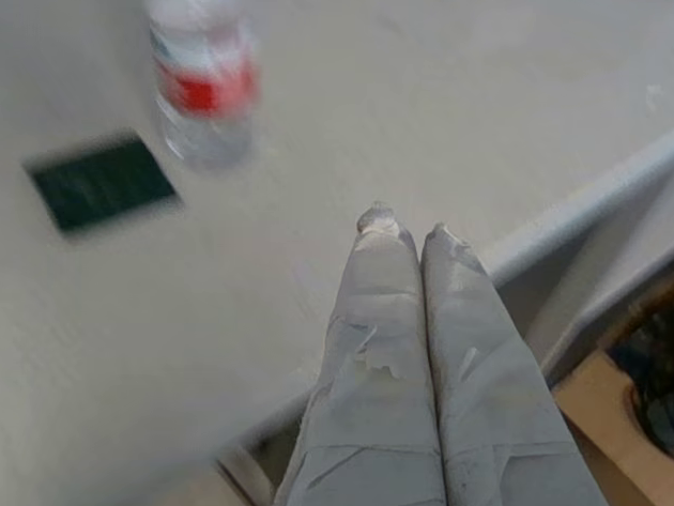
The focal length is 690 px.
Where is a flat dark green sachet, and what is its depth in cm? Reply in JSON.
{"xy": [102, 182], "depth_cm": 49.5}
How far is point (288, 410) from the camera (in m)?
0.430
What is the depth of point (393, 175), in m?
0.534
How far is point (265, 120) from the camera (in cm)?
54.9
